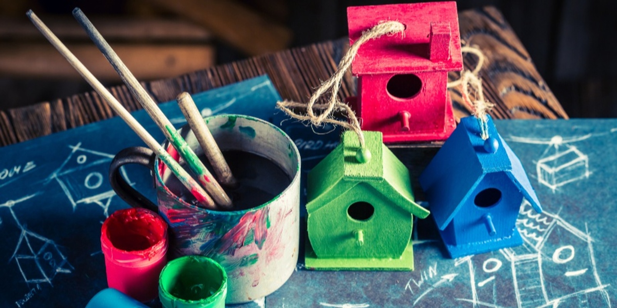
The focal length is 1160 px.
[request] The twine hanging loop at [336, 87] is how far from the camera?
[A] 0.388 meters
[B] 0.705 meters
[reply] [B]
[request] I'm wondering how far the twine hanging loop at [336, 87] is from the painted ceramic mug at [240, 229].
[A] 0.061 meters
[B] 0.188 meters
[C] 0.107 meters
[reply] [C]
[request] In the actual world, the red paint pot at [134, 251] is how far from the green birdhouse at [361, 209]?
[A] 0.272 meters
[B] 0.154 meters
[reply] [B]
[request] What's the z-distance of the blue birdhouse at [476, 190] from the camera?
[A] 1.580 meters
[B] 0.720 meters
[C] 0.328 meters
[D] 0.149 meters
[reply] [B]
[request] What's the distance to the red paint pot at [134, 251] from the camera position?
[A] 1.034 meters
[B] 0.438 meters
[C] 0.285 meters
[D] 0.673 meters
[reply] [D]
